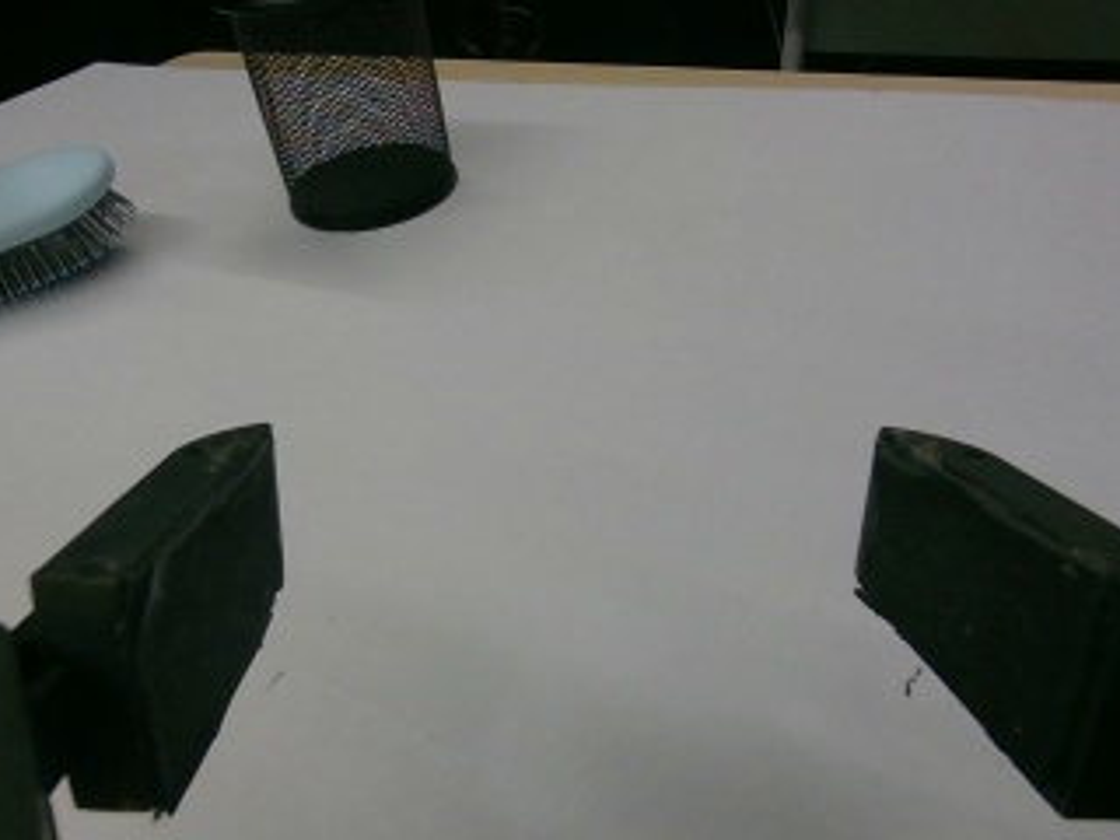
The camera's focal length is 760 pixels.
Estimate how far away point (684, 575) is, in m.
0.189
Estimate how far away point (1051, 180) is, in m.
0.304
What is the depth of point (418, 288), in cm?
30.4
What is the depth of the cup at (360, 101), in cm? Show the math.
Physical size ≈ 7.5 cm
Opposite edges: (262, 122), (434, 87)
Apparent size = √((434 − 262)² + (122 − 87)²) = 176 px
Distance from the camera = focal length × physical size ÷ apparent size = 760 × 7.5 ÷ 176 = 32.4 cm
